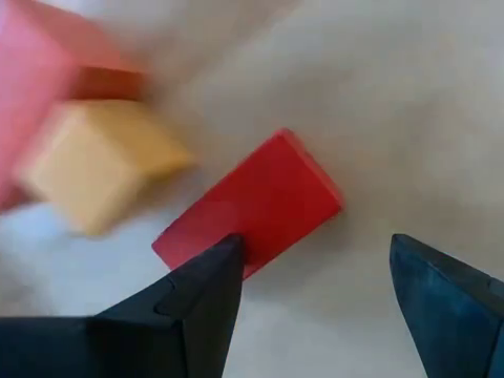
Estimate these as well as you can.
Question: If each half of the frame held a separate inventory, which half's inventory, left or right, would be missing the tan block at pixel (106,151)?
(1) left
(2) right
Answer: 2

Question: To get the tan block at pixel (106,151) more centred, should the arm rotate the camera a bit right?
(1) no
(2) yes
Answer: 1

